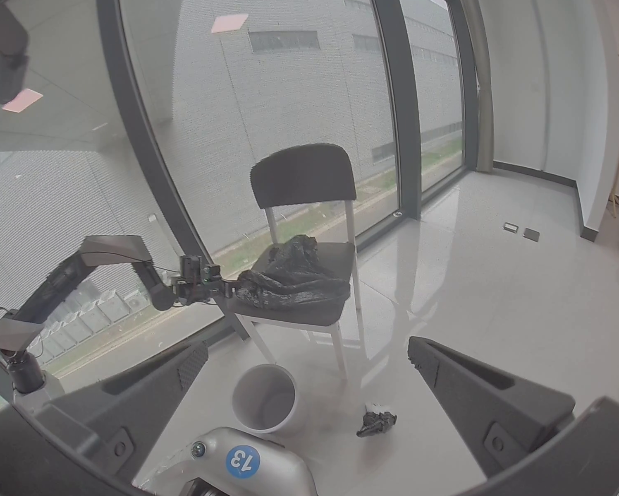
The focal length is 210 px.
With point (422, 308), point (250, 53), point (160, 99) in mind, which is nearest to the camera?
point (160, 99)

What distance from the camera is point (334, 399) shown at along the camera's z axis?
0.732 m

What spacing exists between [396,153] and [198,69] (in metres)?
1.354

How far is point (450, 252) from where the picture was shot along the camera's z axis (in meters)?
1.235

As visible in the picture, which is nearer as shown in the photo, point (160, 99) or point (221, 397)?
point (160, 99)

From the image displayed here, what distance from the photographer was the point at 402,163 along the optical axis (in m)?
1.443

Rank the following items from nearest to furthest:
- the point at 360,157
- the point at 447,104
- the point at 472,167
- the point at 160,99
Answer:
the point at 160,99, the point at 360,157, the point at 447,104, the point at 472,167

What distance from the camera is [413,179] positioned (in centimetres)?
145.2

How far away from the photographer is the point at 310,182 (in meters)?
0.717

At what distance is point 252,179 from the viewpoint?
2.566ft

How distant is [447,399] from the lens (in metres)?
0.064

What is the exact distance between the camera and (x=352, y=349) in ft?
2.941

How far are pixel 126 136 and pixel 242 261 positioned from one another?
75.9 cm

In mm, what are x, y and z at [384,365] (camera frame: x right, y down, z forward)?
(309, 484, 798)

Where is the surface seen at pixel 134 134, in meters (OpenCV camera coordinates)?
(-0.542, -0.343, 0.490)

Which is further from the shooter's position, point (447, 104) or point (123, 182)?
point (447, 104)

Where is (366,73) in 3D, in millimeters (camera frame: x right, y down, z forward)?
(356, -1064, 1051)

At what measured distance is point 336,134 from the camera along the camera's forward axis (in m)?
1.106

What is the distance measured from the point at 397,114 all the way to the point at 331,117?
0.568 meters

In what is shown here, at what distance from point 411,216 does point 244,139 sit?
1.375 m

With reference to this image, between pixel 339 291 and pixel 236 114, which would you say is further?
pixel 236 114

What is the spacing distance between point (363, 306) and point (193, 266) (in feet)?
2.787

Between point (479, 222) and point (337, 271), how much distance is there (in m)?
1.457
